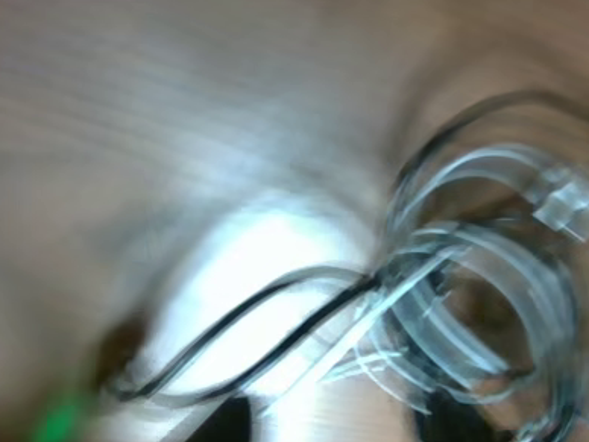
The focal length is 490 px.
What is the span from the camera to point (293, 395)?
0.261 m

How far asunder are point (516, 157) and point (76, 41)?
0.170m

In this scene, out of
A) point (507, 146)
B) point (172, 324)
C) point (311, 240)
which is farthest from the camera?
point (172, 324)

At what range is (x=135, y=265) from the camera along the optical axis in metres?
0.221

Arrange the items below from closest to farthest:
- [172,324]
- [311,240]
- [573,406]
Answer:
[311,240] → [172,324] → [573,406]

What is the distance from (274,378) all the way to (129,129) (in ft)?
0.463

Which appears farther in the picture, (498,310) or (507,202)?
(498,310)

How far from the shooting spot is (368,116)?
0.620ft

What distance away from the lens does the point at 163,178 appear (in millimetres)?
201

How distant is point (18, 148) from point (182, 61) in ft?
0.236

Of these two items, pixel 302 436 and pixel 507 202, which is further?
pixel 302 436

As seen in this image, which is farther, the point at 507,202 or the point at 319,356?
the point at 319,356

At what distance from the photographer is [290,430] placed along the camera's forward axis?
27.4cm

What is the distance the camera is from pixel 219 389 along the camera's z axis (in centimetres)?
25.8

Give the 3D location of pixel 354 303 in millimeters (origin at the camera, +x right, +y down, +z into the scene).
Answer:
(29, 39, 232)

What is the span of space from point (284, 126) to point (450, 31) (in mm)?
69

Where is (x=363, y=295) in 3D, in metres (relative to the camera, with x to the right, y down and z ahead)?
(0.033, 0.035, 0.230)

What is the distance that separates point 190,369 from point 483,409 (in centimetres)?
16.4

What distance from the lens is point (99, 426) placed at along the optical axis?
0.887ft

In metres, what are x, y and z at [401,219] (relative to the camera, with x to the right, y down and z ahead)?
(0.046, -0.001, 0.210)

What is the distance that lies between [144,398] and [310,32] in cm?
19.8

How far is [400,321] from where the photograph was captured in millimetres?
237

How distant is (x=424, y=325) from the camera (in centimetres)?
23.8
